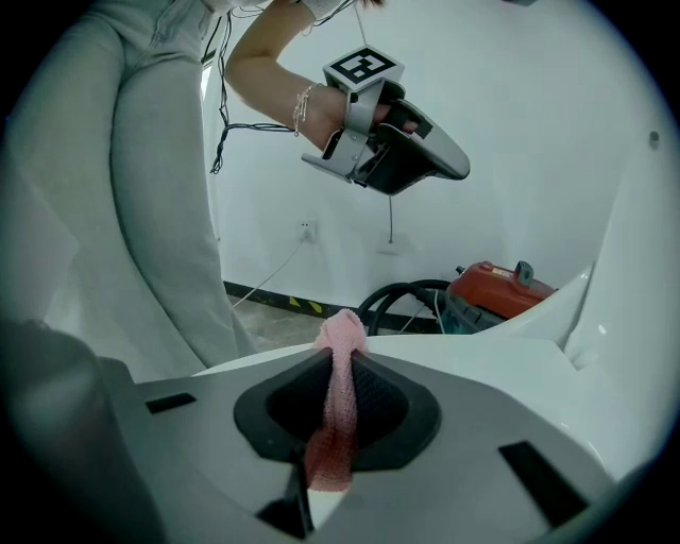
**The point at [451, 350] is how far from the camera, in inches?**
about 4.7 inches

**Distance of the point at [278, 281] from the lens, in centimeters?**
about 74.3 centimeters

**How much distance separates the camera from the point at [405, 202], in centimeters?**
about 52.9 centimeters

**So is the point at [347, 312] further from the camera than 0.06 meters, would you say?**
yes

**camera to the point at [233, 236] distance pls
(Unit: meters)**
about 0.706 meters

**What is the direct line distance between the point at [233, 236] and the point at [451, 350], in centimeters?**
about 90.3 centimeters

